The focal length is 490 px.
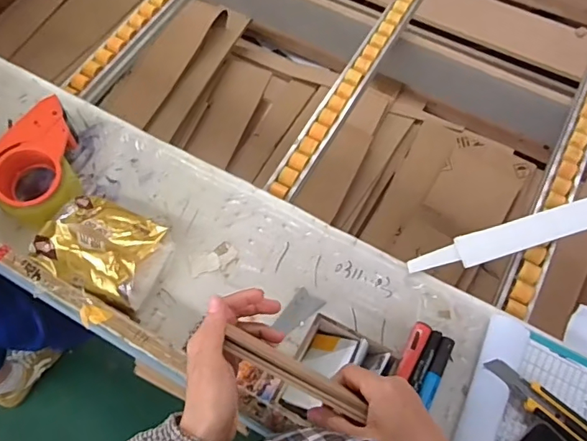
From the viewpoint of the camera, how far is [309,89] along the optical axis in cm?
148.0

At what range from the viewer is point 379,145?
1393 mm

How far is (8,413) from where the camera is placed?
52.26 inches

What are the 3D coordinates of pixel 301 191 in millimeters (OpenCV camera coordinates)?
(19, -73, 1244)

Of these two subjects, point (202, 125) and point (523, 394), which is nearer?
point (523, 394)

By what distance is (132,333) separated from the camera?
0.495 metres

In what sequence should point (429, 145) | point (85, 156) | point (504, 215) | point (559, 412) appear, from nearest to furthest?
point (559, 412)
point (85, 156)
point (504, 215)
point (429, 145)

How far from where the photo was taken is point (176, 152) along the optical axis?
671 millimetres

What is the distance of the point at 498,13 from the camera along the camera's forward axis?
1723mm

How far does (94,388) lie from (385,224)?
0.945 meters

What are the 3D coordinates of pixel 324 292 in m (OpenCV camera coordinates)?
(0.036, 0.087, 0.590)

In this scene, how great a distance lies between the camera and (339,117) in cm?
75.1

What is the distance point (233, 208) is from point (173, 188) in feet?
0.286

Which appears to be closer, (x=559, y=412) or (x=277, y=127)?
(x=559, y=412)

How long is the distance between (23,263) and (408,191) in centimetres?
100.1

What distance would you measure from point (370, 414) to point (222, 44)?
4.267ft

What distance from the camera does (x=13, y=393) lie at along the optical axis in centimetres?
131.6

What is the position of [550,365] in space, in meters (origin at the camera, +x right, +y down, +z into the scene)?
(0.286, 0.162, 0.548)

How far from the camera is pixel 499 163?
138.0cm

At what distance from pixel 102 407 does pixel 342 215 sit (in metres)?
0.870

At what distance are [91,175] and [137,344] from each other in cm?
27.0

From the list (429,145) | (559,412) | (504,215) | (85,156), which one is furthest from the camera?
(429,145)

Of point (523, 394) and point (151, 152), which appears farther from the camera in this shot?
point (151, 152)
